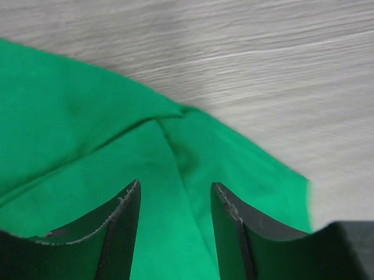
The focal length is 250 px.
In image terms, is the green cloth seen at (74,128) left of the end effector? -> yes
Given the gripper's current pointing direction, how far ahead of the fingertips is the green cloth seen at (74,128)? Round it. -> around 0.05 meters
